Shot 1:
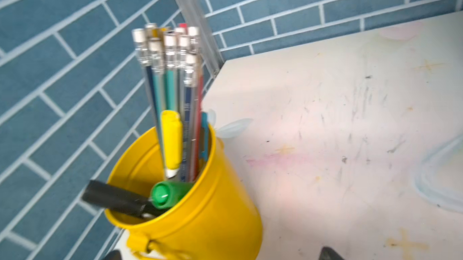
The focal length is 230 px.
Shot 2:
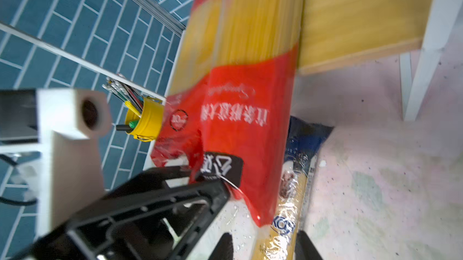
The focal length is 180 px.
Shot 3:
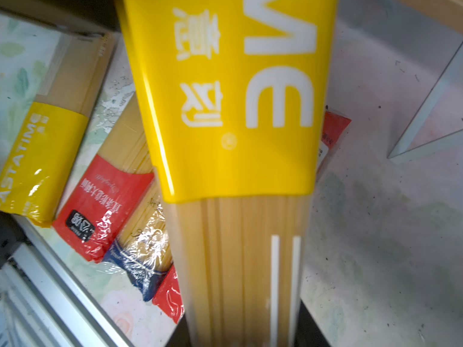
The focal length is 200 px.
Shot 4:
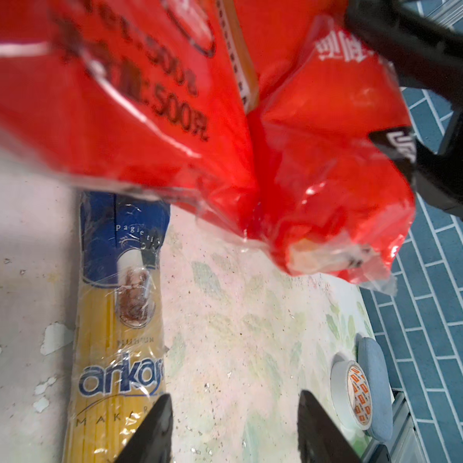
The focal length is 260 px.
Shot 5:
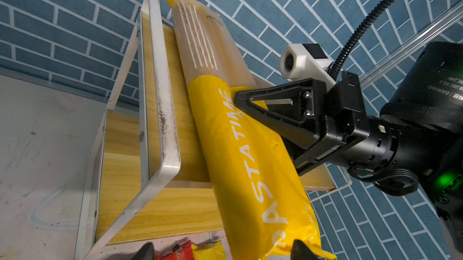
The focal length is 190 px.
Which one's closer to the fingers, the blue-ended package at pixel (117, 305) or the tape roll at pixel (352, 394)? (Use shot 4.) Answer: The blue-ended package
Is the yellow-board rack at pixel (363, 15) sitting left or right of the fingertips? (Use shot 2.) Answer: Right
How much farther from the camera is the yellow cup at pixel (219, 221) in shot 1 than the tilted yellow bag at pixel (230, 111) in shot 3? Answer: 111 mm
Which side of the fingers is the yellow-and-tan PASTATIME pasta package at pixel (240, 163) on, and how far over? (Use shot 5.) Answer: Right 11 mm
